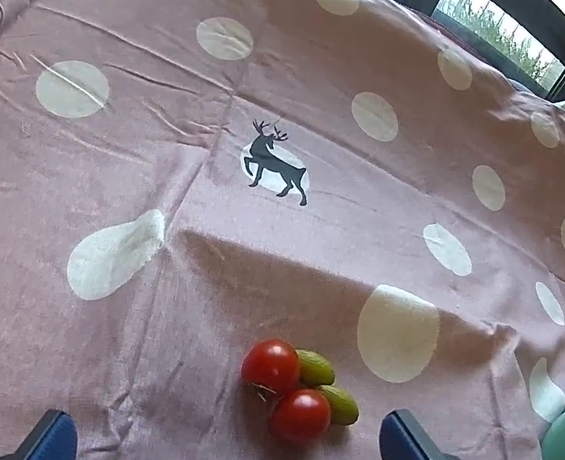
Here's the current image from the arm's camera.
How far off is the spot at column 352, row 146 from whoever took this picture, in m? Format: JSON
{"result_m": 0.432}
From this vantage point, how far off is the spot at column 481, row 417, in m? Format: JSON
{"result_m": 0.229}
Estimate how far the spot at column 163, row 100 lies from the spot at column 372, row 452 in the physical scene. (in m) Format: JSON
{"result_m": 0.333}
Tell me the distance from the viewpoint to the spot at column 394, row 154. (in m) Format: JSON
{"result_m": 0.458}
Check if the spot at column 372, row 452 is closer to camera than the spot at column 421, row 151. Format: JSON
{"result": true}
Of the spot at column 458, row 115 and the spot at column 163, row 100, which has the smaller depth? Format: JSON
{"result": "spot at column 163, row 100"}
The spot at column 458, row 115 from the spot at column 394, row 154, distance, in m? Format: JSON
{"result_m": 0.158}
